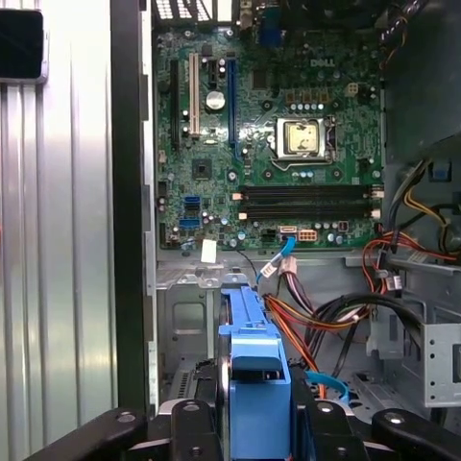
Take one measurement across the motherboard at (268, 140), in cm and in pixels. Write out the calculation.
Physical size ≈ 23.1 cm
Edge pixels: (267, 37), (270, 248)
Size in the image = √((270 − 267)² + (248 − 37)²) = 211 px
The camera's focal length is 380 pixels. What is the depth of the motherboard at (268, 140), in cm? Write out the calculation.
Distance = focal length × physical size ÷ size in the image = 380 × 23.1 ÷ 211 = 41.6 cm
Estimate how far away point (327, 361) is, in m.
0.43
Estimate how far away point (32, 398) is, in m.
0.43
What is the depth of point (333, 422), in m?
0.10
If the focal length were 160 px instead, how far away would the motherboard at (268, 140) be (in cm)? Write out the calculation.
Distance = focal length × physical size ÷ size in the image = 160 × 23.1 ÷ 211 = 17.5 cm
